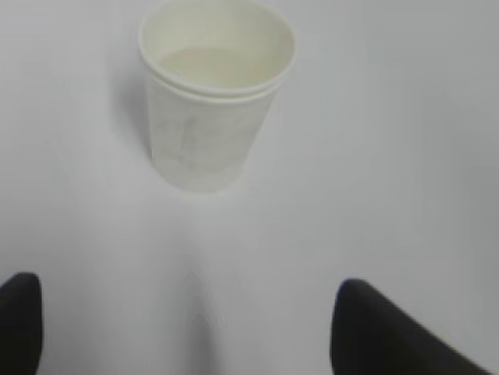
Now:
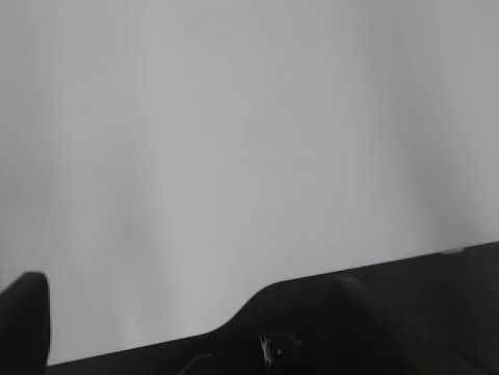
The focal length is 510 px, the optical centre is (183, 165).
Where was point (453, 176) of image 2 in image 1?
out of view
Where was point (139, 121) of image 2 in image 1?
out of view
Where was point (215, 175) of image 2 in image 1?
out of view
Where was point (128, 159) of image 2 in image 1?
out of view
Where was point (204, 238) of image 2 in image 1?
out of view
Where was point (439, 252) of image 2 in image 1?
out of view
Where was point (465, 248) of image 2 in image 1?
out of view
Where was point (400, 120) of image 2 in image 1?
out of view
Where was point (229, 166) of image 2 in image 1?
out of view
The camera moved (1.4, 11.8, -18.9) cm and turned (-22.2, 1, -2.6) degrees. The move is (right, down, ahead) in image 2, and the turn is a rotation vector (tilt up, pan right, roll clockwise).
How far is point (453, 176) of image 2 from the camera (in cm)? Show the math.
Match in image 1: out of view, so can't triangulate
Depth ~ 41.7 cm
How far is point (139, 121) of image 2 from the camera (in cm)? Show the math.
Match in image 1: out of view, so can't triangulate
Depth ~ 39.6 cm
